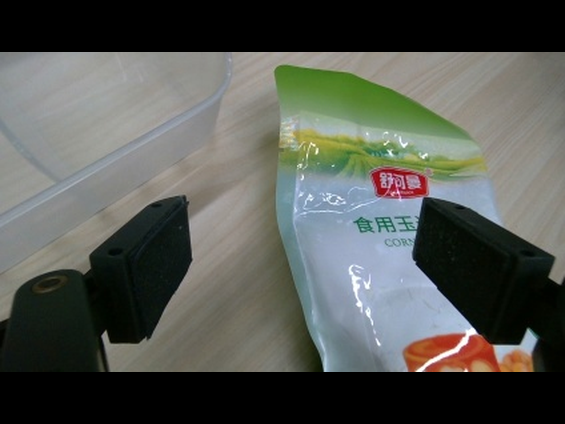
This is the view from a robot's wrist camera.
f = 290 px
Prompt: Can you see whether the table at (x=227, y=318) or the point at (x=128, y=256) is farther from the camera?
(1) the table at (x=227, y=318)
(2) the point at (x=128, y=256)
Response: (1)

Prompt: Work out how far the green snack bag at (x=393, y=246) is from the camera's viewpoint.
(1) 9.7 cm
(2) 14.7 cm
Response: (2)

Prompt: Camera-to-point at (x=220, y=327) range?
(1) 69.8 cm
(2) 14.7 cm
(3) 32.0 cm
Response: (2)

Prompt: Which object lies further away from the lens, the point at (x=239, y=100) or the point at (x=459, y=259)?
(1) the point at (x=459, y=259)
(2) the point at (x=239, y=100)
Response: (2)

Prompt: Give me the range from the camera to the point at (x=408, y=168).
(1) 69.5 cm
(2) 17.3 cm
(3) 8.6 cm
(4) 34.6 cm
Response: (2)

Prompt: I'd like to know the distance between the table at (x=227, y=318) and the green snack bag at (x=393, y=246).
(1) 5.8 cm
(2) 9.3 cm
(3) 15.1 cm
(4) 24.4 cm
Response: (2)

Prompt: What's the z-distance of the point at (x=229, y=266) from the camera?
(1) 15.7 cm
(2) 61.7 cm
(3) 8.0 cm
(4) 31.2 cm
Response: (1)

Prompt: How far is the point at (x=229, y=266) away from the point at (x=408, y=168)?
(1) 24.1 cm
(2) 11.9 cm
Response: (2)

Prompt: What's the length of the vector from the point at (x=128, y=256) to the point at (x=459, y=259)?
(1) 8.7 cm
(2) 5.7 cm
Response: (1)

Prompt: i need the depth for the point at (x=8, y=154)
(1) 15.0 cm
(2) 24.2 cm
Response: (1)

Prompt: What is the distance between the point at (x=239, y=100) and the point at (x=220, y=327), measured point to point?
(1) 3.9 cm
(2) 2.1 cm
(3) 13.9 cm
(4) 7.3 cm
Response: (3)

